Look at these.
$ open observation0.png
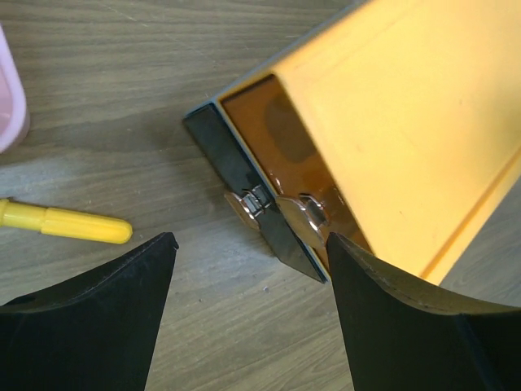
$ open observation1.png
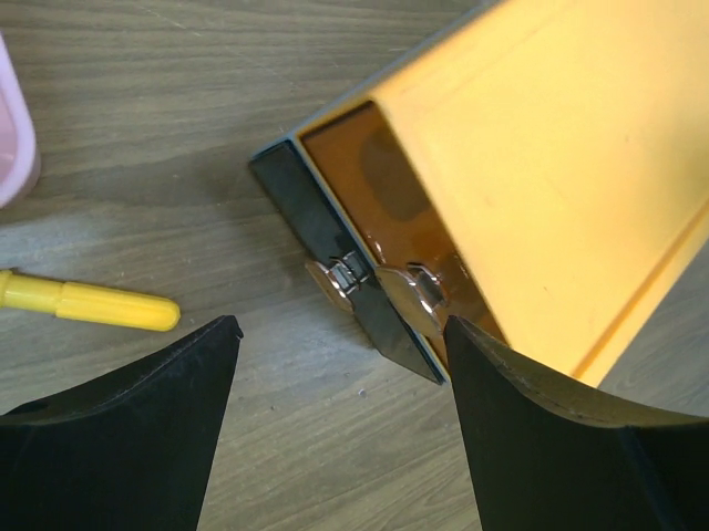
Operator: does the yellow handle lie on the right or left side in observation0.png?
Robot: left
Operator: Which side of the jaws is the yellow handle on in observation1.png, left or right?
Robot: left
